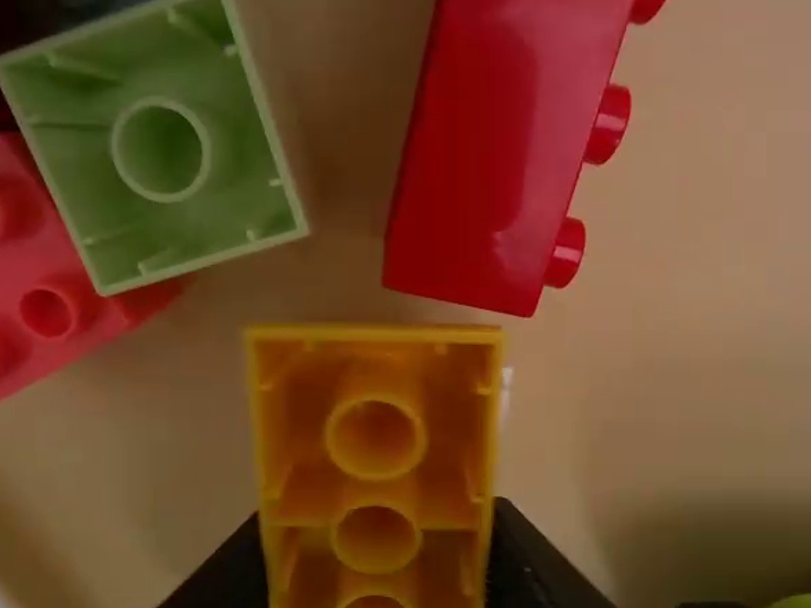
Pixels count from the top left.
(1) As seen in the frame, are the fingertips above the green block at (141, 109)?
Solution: no
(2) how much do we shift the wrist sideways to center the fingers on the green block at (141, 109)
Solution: 3 centimeters to the left
